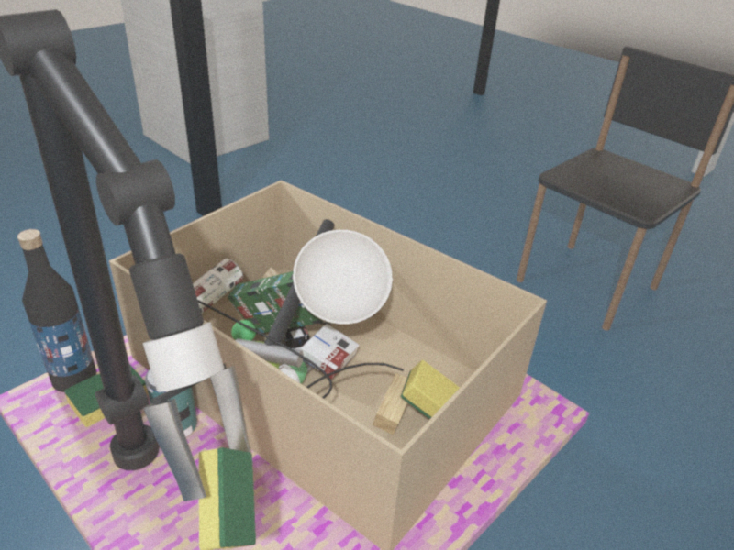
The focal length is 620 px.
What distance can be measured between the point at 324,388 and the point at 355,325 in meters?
0.183

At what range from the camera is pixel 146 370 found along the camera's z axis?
1.127 metres

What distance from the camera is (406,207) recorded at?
9.513 feet

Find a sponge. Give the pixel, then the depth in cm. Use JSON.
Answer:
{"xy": [227, 500], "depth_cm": 60.2}

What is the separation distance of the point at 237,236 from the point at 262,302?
18.3 centimetres

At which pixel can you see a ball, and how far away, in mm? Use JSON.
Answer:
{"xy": [242, 331], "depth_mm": 1022}

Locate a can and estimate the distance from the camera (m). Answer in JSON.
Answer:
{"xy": [217, 282], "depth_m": 1.131}

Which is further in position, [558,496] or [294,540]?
[558,496]

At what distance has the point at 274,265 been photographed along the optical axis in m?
1.375

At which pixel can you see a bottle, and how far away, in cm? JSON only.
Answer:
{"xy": [54, 318], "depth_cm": 98.3}

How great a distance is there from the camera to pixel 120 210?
0.584 m

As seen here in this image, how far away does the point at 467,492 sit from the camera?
953 mm

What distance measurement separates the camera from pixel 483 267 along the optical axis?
253.2cm

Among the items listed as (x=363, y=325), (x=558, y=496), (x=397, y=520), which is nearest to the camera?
(x=397, y=520)

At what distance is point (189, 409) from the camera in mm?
985

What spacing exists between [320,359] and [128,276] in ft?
1.144

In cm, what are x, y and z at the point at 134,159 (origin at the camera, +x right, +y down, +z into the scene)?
(-22.7, -11.2, 60.3)

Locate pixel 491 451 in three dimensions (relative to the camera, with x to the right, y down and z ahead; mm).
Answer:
(205, 292, 1019)

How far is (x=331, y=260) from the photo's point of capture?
1097mm

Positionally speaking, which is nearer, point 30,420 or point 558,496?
point 30,420

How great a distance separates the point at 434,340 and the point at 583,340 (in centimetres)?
118.8
